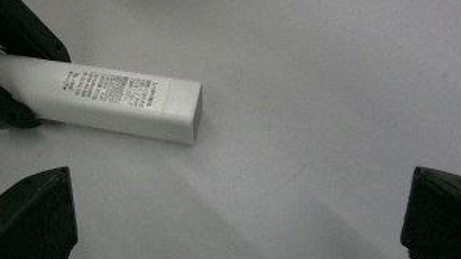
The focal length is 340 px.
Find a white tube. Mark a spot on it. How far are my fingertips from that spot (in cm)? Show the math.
Where the fingertips would meet: at (233, 174), depth: about 11.2 cm
White tube: at (145, 105), depth: about 12.4 cm
Forward = object depth - fingertip depth = 12.4 - 11.2 = 1.2 cm
Right of the fingertips: about -3.1 cm
Down from the fingertips: about -2.4 cm
Distance = sqrt(forward^2 + right^2 + down^2) = sqrt(1.2^2 + (-3.1)^2 + (-2.4)^2) = 4.1 cm
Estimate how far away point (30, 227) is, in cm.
6.6
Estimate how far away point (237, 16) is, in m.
0.17
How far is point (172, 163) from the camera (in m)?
0.13
